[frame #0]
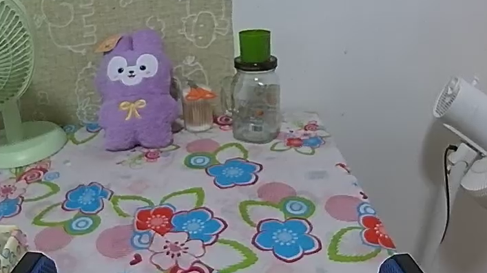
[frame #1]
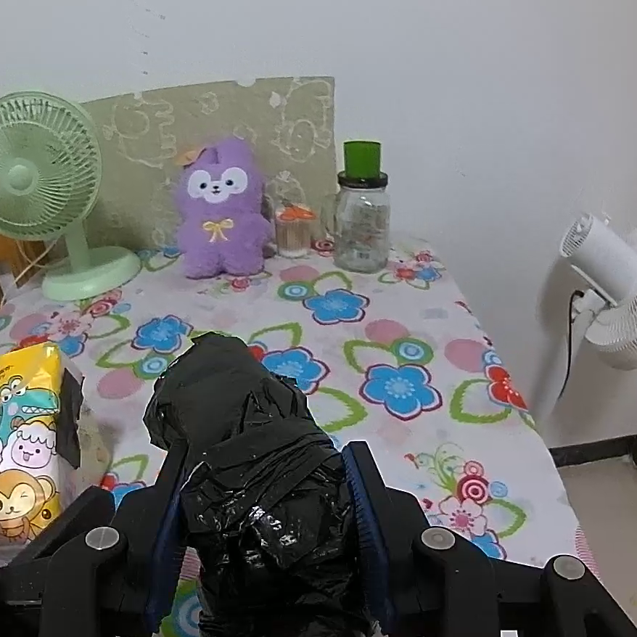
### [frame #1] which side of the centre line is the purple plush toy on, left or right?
left

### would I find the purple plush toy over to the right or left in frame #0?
left

